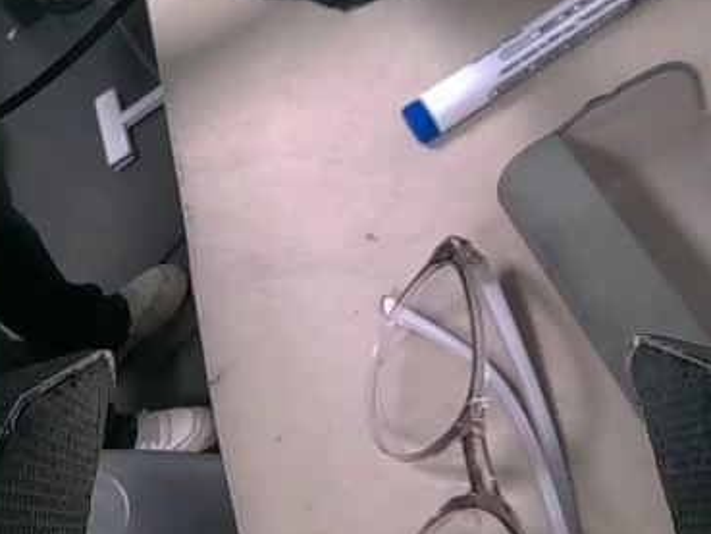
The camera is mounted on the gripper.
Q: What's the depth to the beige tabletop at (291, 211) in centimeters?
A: approx. 27.1 centimetres
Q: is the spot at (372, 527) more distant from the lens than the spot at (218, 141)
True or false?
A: false
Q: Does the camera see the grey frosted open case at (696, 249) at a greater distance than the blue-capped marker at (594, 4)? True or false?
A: false
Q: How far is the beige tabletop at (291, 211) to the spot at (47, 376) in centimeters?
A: approx. 19.2 centimetres
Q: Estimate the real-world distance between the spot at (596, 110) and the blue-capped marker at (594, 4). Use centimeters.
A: approx. 5.4 centimetres
